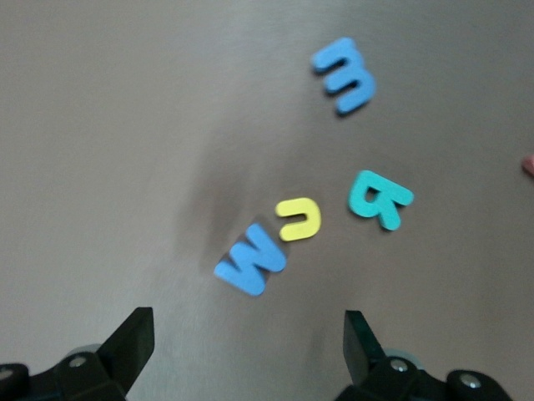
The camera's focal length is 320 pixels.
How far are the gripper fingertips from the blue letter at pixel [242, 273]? Estimated at 0.036 m.
